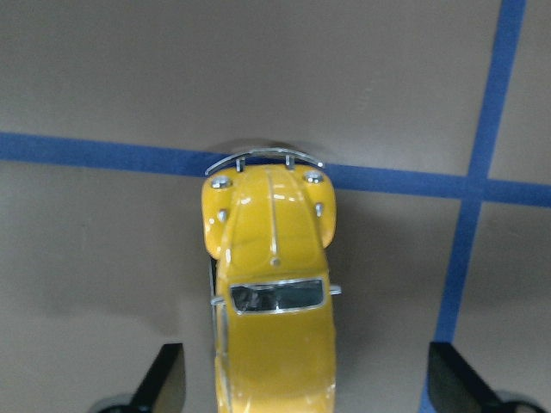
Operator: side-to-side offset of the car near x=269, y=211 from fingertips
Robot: Left by 0.015 metres.
